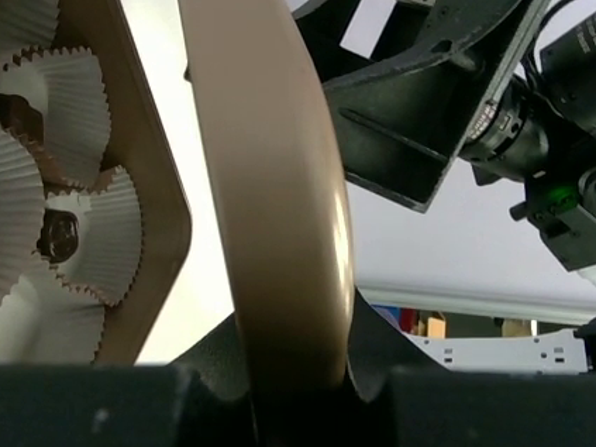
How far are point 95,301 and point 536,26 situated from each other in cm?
22.7

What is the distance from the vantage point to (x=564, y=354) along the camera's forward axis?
51.8 centimetres

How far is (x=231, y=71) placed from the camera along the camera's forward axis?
2.45 inches

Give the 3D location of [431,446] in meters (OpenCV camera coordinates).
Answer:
(0.008, 0.013, 0.032)

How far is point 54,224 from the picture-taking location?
249 mm

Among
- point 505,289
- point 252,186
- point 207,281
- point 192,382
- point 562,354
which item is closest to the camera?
point 192,382

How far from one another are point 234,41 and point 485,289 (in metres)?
0.930

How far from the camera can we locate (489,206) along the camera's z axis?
0.818 m

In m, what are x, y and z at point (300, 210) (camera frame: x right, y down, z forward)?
(0.000, -0.001, 0.062)

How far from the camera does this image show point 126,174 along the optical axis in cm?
28.1

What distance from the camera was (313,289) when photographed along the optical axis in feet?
0.209

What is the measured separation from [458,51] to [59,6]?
15.9cm

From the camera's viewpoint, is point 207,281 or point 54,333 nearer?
point 54,333

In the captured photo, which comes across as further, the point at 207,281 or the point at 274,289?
the point at 207,281

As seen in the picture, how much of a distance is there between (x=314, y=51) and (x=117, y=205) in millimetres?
134

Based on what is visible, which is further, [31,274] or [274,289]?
[31,274]

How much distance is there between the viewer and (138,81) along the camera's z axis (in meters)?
0.238

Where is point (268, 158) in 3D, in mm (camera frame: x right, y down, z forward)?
(-3, -7, 61)

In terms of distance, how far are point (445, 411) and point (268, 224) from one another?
3.3 centimetres

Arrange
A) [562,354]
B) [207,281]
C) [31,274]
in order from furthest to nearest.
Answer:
[562,354], [207,281], [31,274]

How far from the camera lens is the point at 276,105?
6.2cm

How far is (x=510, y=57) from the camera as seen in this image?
0.209 m

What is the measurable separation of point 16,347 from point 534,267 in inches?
31.26
